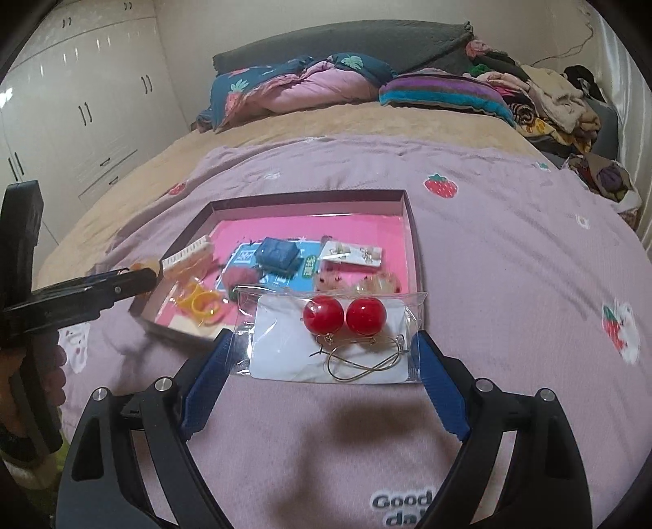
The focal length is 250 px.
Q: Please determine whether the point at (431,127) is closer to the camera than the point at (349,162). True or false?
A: False
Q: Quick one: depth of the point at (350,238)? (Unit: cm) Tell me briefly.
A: It's about 30.5 centimetres away.
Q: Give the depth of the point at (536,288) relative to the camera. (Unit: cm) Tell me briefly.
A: That's 19.8 centimetres.
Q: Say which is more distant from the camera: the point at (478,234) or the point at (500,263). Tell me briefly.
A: That's the point at (478,234).
